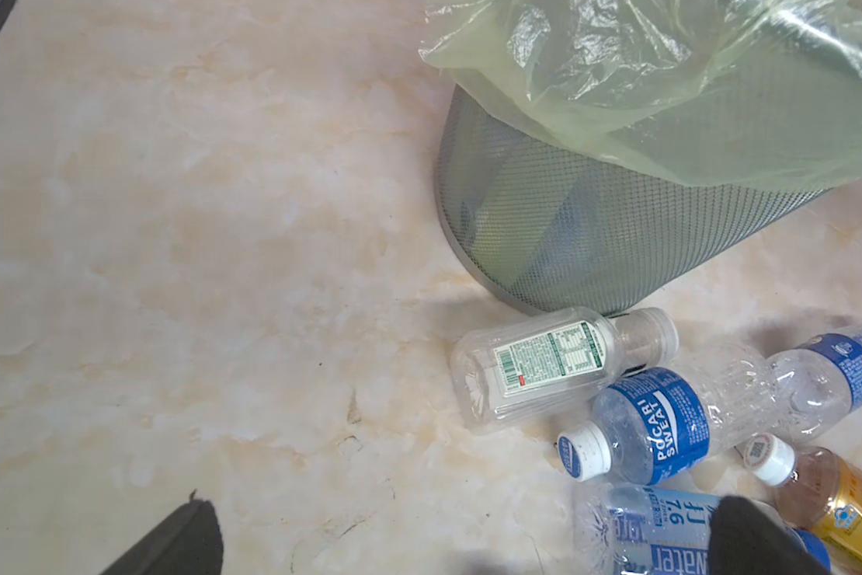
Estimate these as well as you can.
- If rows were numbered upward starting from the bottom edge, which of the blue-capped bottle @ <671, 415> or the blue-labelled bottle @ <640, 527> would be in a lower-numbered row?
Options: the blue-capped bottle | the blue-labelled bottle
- the blue-labelled bottle
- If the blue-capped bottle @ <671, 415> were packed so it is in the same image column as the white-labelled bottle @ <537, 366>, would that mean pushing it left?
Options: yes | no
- yes
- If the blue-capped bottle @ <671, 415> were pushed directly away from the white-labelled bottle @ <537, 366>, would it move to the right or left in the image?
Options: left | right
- right
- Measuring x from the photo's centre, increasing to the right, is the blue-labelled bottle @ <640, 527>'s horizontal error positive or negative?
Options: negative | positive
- positive
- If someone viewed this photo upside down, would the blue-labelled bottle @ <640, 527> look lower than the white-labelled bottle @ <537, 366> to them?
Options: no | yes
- no
